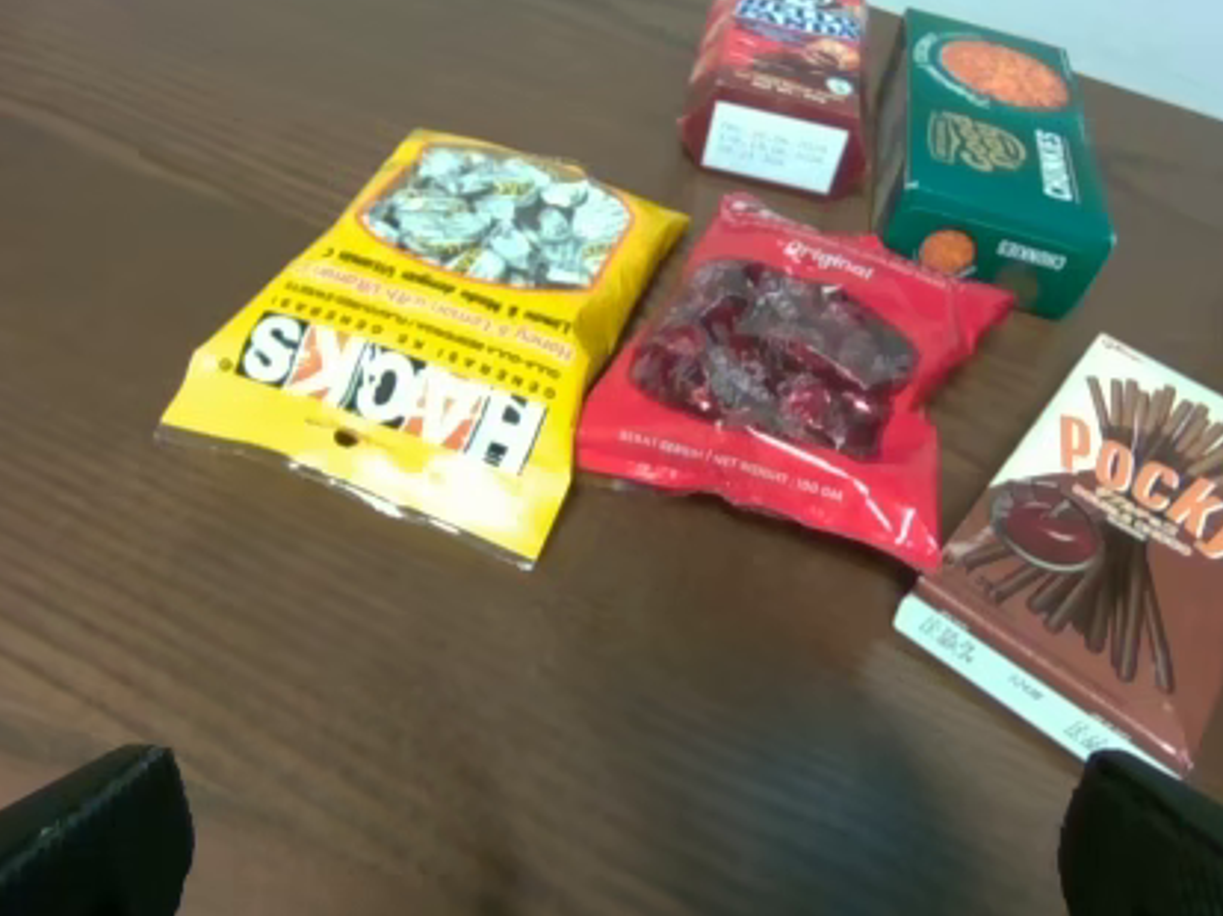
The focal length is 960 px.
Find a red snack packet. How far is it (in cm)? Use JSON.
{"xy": [751, 406], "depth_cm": 27.5}
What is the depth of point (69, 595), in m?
0.233
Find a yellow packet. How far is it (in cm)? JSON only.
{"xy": [397, 370], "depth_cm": 27.1}
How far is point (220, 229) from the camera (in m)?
0.332
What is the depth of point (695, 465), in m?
0.268
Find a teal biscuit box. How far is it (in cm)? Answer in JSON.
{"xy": [988, 190], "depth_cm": 34.9}
